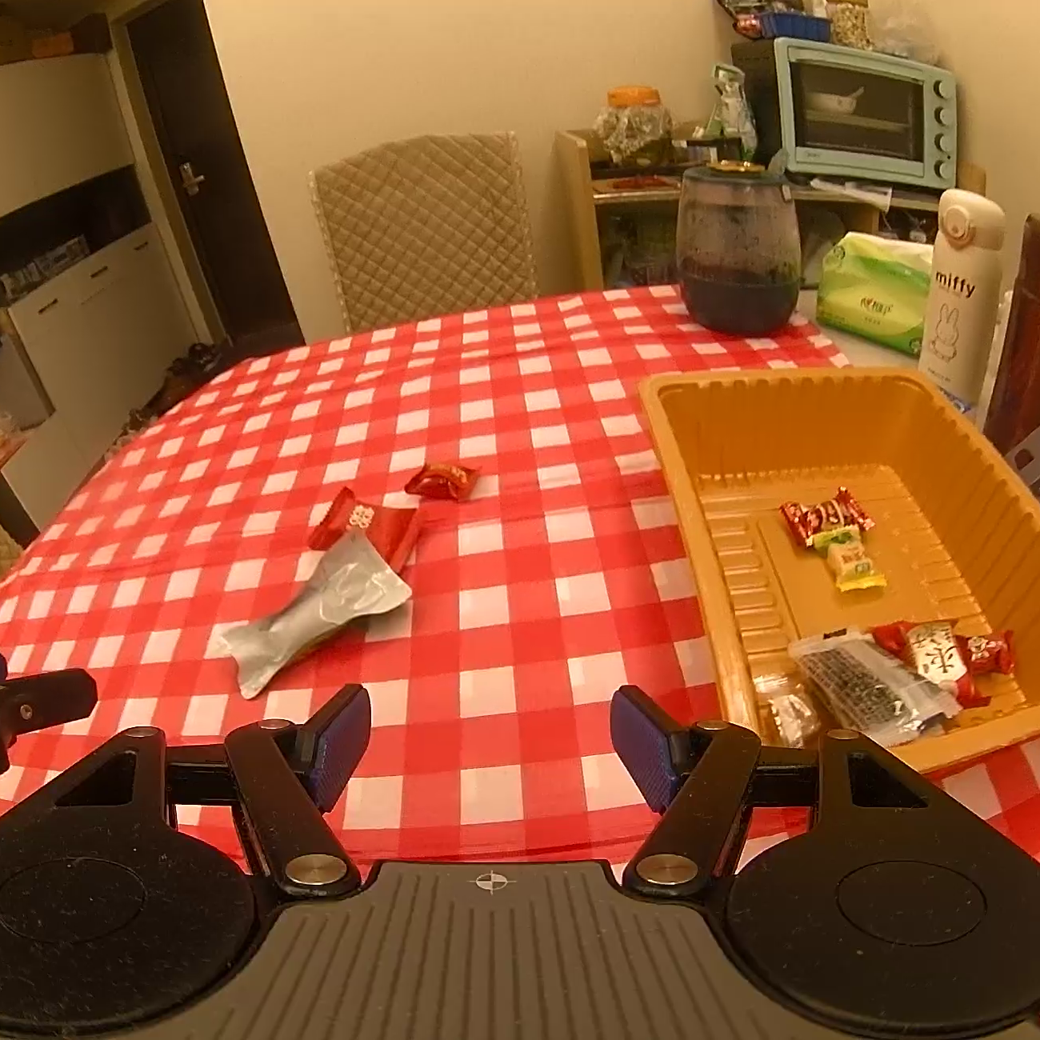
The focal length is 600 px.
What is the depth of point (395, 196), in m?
1.04
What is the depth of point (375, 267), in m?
1.13
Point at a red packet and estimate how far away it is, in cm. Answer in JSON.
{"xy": [366, 526], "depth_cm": 36.5}
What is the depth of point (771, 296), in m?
0.48
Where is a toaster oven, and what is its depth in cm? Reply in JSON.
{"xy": [863, 110], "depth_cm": 78.2}
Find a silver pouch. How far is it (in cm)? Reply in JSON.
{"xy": [322, 610], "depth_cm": 31.9}
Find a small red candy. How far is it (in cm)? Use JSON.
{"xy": [443, 481], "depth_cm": 39.9}
